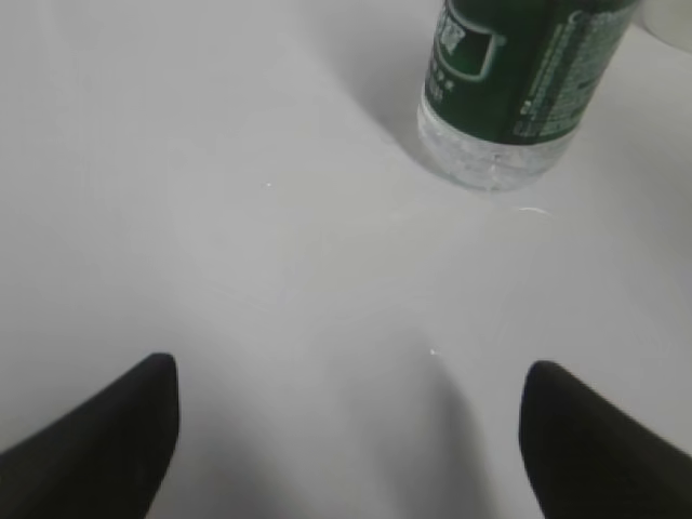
What's the approach-axis offset to the bottle located at column 517, row 67 from the fingertips? A rough figure will do.
Answer:
0.05m
Left or right: which way must the jaws travel to line up with the bottle located at column 517, row 67?
Answer:
right
What vertical offset, in the gripper frame, lies between the bottle located at column 517, row 67 and the gripper's approach axis? A rough figure will do.
Answer:
up by 0.07m
